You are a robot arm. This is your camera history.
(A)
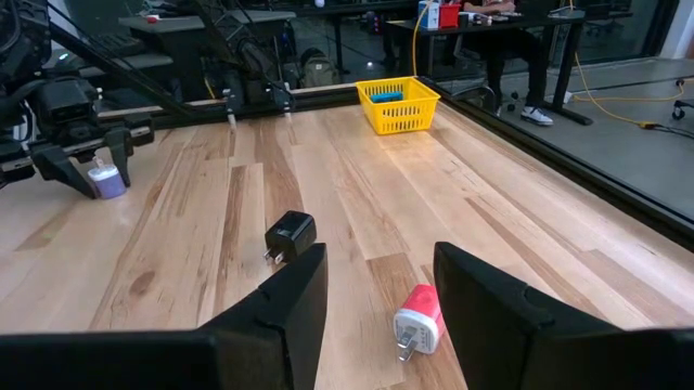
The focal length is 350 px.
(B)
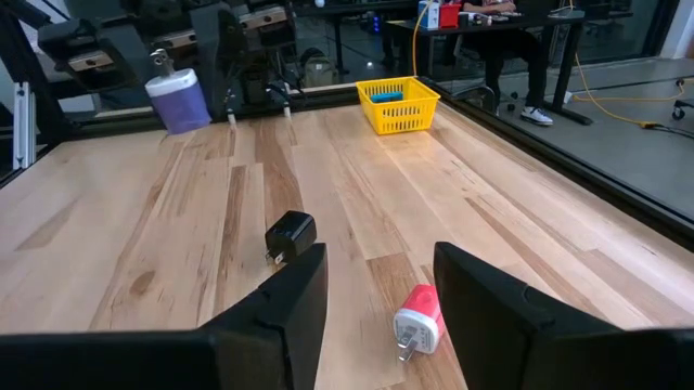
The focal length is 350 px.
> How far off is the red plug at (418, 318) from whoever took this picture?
221 mm.
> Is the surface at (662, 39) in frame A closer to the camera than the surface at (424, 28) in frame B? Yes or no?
No.
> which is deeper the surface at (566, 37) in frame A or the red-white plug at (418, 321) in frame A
The surface at (566, 37) in frame A.
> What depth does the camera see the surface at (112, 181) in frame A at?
455 mm.
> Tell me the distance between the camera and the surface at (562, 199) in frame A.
388 mm.
